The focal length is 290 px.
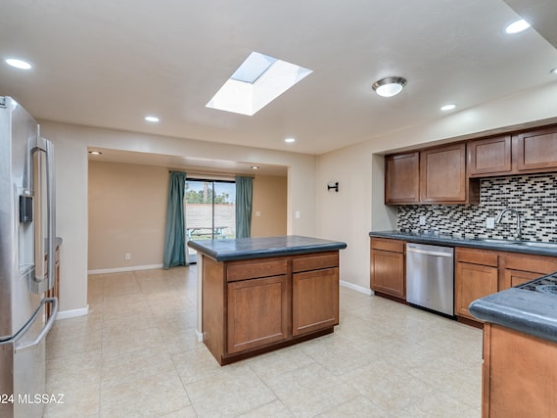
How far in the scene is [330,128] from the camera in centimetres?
357

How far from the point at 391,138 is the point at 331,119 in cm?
110

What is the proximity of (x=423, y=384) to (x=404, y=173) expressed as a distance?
275 centimetres

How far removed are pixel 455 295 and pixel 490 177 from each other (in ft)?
4.58

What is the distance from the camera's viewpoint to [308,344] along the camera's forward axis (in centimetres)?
264

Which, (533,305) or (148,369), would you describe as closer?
(533,305)

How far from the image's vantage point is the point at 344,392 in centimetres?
194

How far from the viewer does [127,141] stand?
3779mm

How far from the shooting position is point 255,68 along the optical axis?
275 cm

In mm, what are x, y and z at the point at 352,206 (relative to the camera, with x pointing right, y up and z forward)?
(1180, 46, 4452)

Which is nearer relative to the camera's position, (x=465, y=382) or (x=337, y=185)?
(x=465, y=382)

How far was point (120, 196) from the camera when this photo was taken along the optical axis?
18.8ft

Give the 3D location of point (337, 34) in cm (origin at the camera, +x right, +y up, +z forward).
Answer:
(35, 102, 167)

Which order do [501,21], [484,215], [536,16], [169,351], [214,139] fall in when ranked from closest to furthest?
[536,16] < [501,21] < [169,351] < [484,215] < [214,139]

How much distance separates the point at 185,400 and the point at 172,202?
4.64 metres

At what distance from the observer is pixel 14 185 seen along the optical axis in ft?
4.28

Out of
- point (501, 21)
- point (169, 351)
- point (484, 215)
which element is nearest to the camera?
point (501, 21)

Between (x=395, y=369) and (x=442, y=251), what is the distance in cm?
156

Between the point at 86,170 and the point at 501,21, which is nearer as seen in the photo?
the point at 501,21

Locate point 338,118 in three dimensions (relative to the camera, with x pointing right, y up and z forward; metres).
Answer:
(0.68, 1.01, 3.19)

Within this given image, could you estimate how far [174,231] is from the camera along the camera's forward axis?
19.8 ft

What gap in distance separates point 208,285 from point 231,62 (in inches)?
72.0

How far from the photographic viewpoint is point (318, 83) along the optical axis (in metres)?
2.31
